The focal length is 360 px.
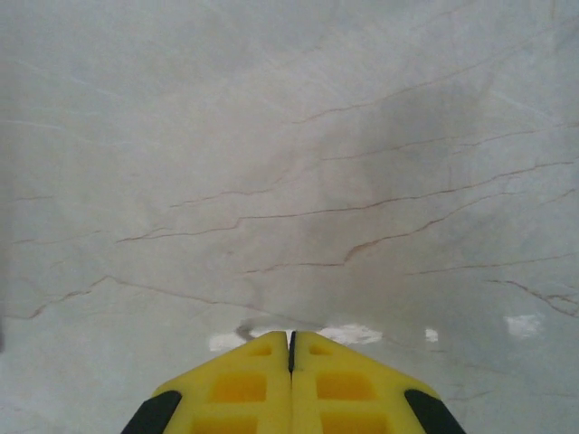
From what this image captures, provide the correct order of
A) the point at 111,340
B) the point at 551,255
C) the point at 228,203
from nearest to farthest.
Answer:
the point at 551,255, the point at 228,203, the point at 111,340

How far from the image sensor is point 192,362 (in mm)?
129

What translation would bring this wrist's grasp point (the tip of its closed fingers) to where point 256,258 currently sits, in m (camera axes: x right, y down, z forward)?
(-0.010, -0.023, 0.018)

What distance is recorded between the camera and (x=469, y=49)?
8.1 cm

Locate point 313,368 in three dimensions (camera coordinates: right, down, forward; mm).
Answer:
(6, 30, 72)

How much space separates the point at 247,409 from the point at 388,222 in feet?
0.193

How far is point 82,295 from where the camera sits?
139 millimetres

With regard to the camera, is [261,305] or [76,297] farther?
[76,297]

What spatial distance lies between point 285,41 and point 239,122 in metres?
0.025

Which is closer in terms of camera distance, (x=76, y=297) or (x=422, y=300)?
(x=422, y=300)

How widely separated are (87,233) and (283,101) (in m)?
0.088

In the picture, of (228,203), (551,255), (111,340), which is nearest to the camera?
(551,255)

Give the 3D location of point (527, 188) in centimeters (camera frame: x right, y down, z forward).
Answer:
(5.8, -0.7, 8.4)

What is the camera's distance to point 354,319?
10.5cm

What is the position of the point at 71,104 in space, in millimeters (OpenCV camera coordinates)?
(-72, -39, 119)

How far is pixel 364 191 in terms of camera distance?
3.78 inches

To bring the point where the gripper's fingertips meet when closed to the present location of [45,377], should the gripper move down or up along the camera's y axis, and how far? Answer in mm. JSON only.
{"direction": "down", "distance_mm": 37}

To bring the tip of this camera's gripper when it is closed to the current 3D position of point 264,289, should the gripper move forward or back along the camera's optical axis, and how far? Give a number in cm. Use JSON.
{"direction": "forward", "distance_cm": 2.0}

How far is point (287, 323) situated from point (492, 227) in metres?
0.065

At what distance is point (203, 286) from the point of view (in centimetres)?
12.0

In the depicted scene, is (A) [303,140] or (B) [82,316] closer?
(A) [303,140]

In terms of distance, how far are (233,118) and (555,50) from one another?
0.257 ft

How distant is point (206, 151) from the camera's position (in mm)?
108

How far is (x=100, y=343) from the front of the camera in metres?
0.142

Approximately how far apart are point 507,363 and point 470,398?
15 mm

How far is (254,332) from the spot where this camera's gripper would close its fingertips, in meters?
0.027

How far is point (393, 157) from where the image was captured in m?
0.092
